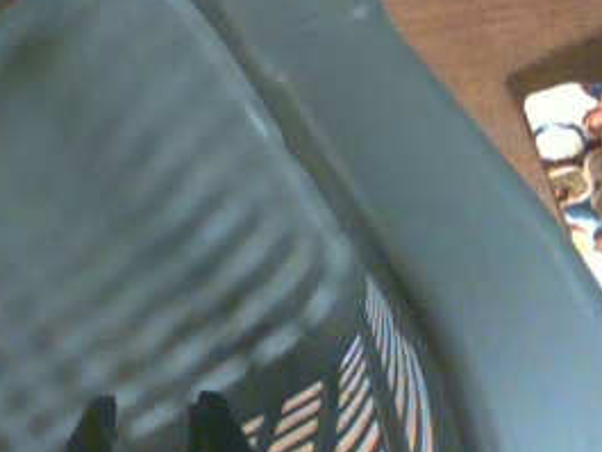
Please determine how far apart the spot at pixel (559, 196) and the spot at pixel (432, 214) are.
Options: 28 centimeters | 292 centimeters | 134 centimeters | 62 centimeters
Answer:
28 centimeters
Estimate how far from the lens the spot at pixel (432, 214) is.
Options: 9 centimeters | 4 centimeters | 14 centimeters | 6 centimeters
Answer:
9 centimeters
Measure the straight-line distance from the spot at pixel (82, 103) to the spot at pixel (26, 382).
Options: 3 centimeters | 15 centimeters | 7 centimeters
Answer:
15 centimeters
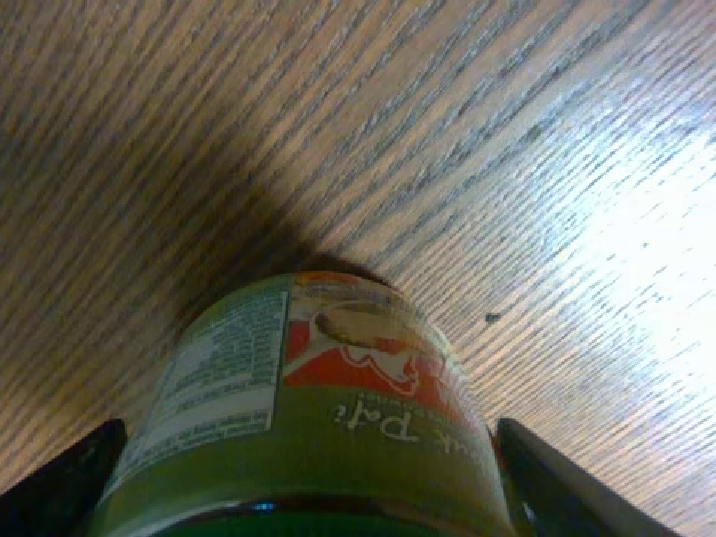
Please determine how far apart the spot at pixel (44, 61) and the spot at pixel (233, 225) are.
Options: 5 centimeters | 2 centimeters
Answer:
5 centimeters
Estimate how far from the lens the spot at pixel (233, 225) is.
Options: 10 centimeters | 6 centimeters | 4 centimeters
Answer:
10 centimeters
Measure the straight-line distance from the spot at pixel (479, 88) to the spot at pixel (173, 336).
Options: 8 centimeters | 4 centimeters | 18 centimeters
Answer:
8 centimeters
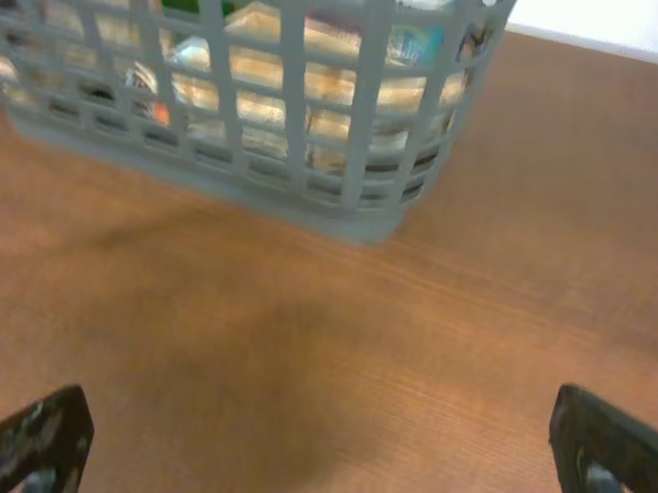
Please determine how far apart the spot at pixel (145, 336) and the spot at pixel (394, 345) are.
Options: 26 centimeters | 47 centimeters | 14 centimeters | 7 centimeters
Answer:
14 centimeters
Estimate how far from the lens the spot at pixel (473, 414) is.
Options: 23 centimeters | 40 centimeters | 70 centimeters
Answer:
23 centimeters
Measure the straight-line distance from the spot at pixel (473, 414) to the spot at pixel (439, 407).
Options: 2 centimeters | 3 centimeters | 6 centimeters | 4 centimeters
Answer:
2 centimeters
